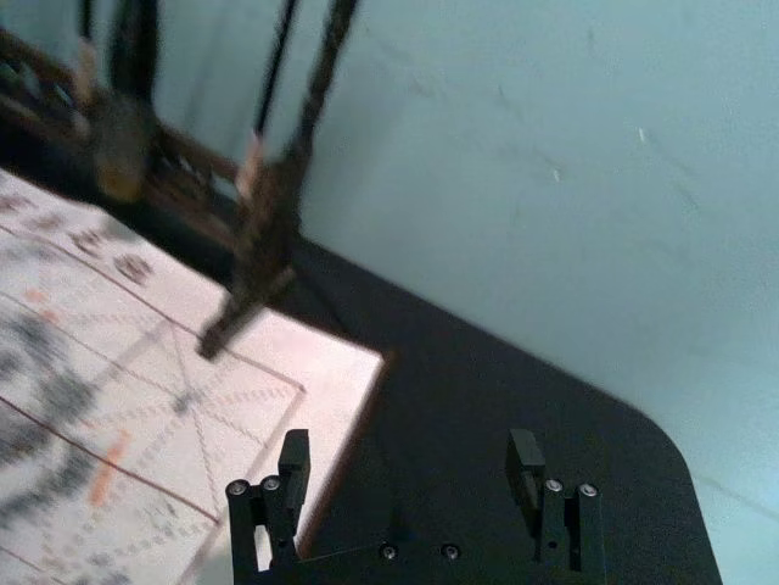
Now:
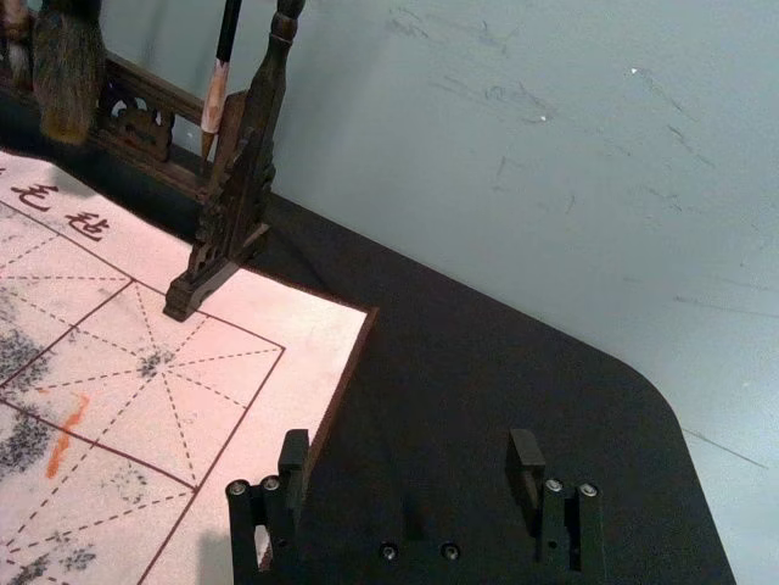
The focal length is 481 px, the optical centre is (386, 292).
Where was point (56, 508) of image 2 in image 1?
[97, 534]
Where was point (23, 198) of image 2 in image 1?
[79, 244]
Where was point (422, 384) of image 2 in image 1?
[432, 426]
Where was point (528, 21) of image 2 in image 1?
[541, 87]
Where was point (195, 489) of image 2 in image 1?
[217, 521]
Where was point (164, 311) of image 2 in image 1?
[196, 351]
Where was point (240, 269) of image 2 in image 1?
[265, 311]
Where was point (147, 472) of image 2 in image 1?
[177, 503]
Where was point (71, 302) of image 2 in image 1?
[115, 342]
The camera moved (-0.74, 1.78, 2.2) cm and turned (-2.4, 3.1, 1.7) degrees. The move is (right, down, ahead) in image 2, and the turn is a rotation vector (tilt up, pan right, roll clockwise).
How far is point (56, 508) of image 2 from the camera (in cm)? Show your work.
In image 1: (97, 534)
Lens distortion: small
Without the rotation = (97, 534) rotated by (2.4, -3.1, -1.7) degrees = (74, 526)
Shift in x = 74 - 56 = 18 px
Pixels from centre = 74 - 386 = -312 px
Depth = (focal length * move right - pixels from centre * move ahead) / shift = (481 * (-0.74) - (-312) * 2.2) / 18 = (-355.94 - (-686.4)) / 18 = 330.46 / 18 = 18.4 cm
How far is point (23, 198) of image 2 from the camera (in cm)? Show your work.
In image 1: (79, 244)
Lens distortion: small
Without the rotation = (79, 244) rotated by (2.4, -3.1, -1.7) degrees = (38, 231)
Shift in y = 231 - 198 = 33 px
Pixels from centre = 231 - 292 = -61 px
Depth = (focal length * move down - pixels from centre * move ahead) / shift = (481 * 1.78 - (-61) * 2.2) / 33 = (856.18 - (-134.2)) / 33 = 990.38 / 33 = 30.0 cm
